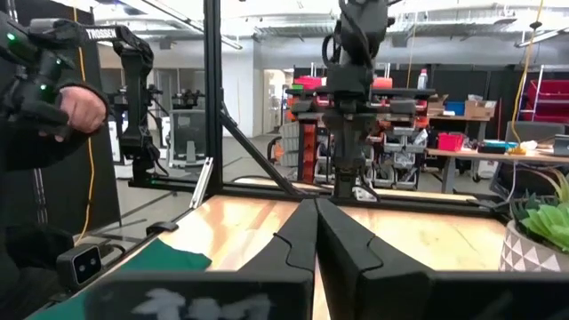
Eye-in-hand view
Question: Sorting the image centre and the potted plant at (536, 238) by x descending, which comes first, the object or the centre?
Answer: the object

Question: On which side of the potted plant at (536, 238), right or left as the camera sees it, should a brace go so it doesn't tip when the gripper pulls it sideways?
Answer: left

